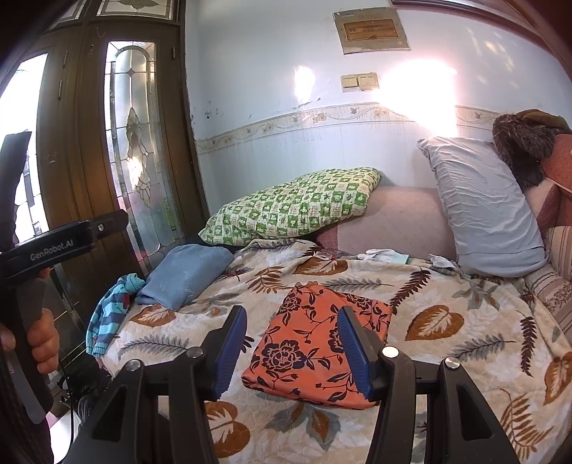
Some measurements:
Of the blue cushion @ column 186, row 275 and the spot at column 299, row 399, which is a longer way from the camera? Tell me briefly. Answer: The farther one is the blue cushion @ column 186, row 275.
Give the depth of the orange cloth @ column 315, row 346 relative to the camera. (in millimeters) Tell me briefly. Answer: Close to 365 millimeters.
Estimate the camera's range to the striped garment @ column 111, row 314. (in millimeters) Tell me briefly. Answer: It's 487 millimeters away.
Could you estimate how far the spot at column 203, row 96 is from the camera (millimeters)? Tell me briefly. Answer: Around 1123 millimeters.
